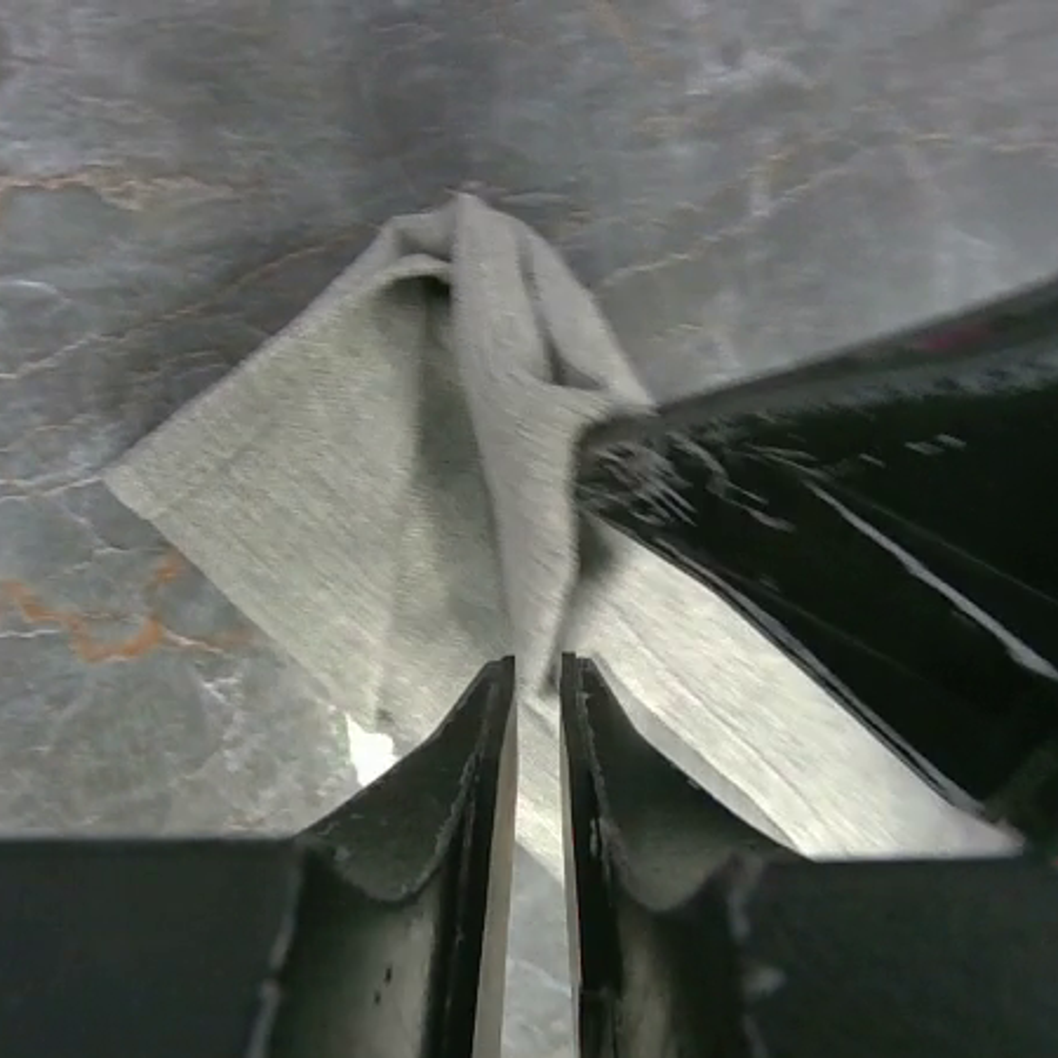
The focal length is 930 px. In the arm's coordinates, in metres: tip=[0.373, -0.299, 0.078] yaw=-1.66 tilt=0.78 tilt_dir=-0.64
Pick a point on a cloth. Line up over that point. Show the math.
Cloth: at (370, 483)
Where the gripper would land: (447, 619)
Offset right in the picture: about -0.015 m
Offset up in the picture: about 0.028 m
Picture right, in the arm's axes = (cos(yaw), sin(yaw)) = (cos(-1.66), sin(-1.66)) = (-0.089, -0.996)
Picture up, in the arm's axes = (-sin(yaw), cos(yaw)) = (0.996, -0.089)
Move = offset right * picture right + offset up * picture up = -0.015 * (-0.089, -0.996) + 0.028 * (0.996, -0.089) = (0.029, 0.012) m
Goal = tip + move = (0.373, -0.299) + (0.029, 0.012) = (0.402, -0.287) m
Length of the move = sqrt(0.029^2 + 0.012^2) = 0.031 m
Lined up before the move (within 0.02 m)? 0.031 >= 0.02, so no
